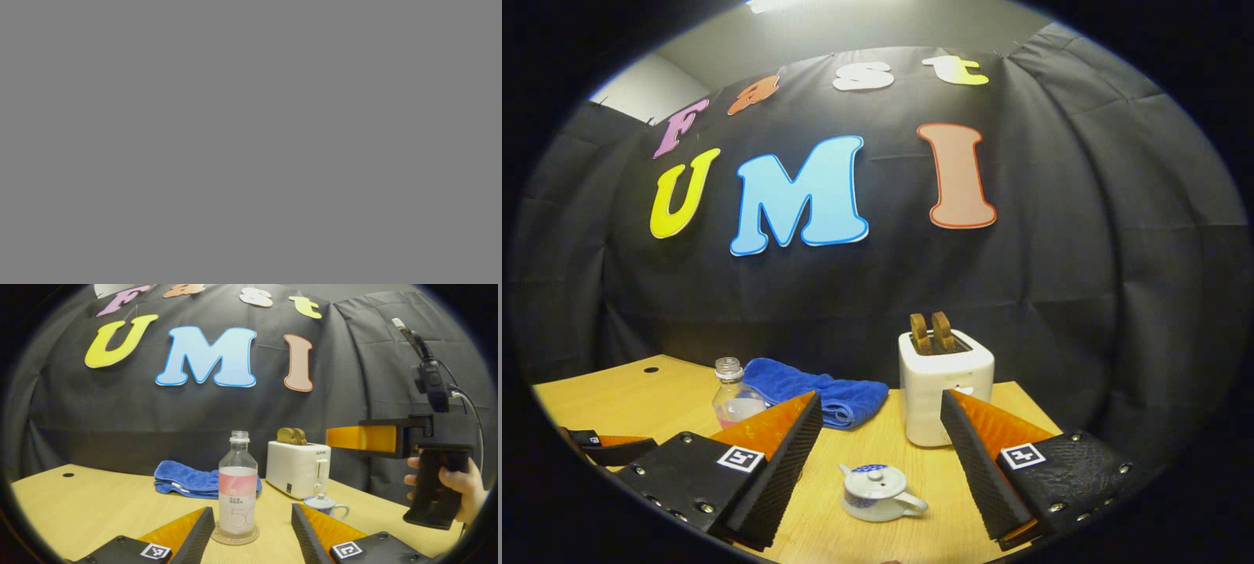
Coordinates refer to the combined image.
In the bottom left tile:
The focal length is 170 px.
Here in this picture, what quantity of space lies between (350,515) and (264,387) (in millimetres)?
562

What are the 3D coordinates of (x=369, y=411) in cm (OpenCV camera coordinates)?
(57.3, -8.1, 64.8)

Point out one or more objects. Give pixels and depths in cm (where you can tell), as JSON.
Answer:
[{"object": "folded blue towel", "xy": [183, 481], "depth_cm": 48.3}, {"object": "water bottle", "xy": [238, 484]}, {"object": "round coaster", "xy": [235, 541], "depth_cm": 22.4}, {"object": "small white teapot", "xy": [327, 504], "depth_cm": 25.3}, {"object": "white toaster", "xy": [297, 468], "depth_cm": 43.0}, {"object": "wooden worktop", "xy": [86, 506]}]

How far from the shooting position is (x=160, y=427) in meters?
0.55

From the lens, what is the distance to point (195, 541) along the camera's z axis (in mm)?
78

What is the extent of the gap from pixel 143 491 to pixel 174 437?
0.805 feet

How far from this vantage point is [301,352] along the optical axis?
27.03 inches

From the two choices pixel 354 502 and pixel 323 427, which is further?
pixel 323 427

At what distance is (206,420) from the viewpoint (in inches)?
22.62

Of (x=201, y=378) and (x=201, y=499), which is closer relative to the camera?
(x=201, y=499)

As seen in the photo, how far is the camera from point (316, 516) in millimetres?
104

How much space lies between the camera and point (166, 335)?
58.8 cm

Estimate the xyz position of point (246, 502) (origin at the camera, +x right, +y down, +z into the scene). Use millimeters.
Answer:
(-4, 139, 234)

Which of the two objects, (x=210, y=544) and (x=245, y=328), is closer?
(x=210, y=544)

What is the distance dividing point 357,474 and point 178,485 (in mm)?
769

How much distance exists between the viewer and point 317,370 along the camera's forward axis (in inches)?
27.43

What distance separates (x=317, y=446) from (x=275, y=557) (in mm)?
356

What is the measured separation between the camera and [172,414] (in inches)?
22.03
